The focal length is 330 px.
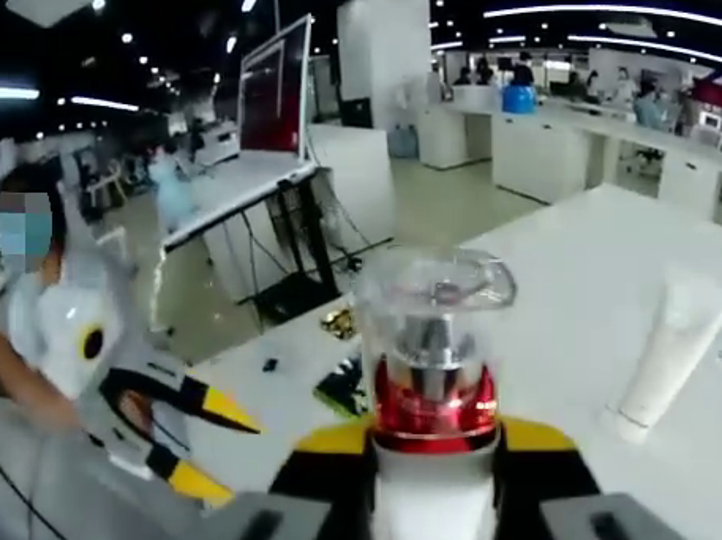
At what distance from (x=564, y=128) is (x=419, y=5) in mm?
3315

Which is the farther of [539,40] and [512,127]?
[539,40]

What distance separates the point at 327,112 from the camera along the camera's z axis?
17.664ft

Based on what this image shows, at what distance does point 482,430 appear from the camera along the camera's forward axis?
0.08 metres

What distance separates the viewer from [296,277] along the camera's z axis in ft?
6.34

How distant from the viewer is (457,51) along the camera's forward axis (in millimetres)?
4678

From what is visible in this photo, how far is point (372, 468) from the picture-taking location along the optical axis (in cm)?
8.5

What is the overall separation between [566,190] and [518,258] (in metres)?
2.40

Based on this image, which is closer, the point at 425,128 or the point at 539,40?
the point at 425,128

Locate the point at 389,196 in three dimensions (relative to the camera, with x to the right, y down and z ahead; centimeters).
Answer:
(17.9, -48.4, 214.7)

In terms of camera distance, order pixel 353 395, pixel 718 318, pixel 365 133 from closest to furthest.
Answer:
pixel 718 318
pixel 353 395
pixel 365 133

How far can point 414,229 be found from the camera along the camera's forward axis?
2.42 metres

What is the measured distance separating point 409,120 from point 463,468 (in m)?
4.58

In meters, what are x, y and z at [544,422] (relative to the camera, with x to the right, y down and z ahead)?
(0.171, 0.151, 0.262)

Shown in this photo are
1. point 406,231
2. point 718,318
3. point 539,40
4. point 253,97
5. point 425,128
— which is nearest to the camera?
point 718,318

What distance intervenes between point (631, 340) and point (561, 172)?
252.3 cm

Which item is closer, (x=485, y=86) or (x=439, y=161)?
(x=485, y=86)

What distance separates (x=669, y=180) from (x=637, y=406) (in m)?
2.16

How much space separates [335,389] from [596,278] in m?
0.42

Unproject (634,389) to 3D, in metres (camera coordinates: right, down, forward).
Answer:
(0.220, 0.102, 0.192)

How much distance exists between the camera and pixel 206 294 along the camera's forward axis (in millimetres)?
2170

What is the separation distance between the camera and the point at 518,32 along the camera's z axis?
4.41 m

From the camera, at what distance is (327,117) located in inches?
213.83
